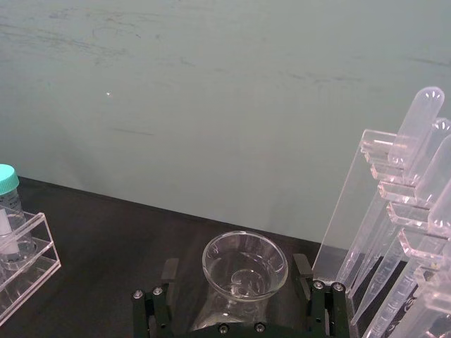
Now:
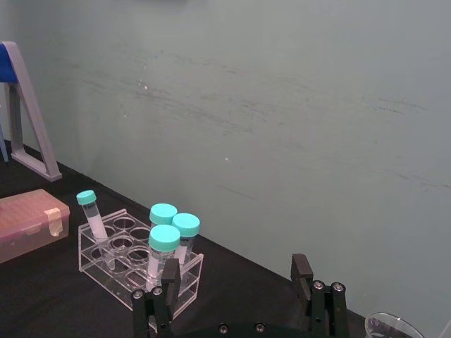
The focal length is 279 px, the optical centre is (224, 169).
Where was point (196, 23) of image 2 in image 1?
out of view
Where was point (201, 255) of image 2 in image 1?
[41, 215]
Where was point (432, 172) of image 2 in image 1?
[323, 66]
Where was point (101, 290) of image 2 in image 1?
out of view
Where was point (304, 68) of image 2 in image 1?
out of view
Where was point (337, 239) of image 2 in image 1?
[245, 158]
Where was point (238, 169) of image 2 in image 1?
[124, 103]
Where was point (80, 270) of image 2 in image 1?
out of view
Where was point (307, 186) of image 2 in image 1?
[203, 107]
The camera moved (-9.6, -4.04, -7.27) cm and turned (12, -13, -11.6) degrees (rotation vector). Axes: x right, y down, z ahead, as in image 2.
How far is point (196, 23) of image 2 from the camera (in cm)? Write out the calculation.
Same point in image 1: out of view, so can't triangulate
Depth by eye ≈ 71.5 cm
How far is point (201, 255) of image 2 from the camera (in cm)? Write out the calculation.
Same point in image 1: (41, 215)
Lens distortion: small
Without the rotation = (41, 215) rotated by (-12, 13, 11.6) degrees = (105, 239)
Parallax in x = 105 - 201 = -96 px
Pixels from centre = 105 - 224 = -119 px
Depth = (focal length * move right - pixels from centre * move ahead) / parallax = (279 * (-9.6) - (-119) * (-7.27)) / (-96) = (-2678.4 - 865.13) / (-96) = -3543.53 / (-96) = 36.9 cm
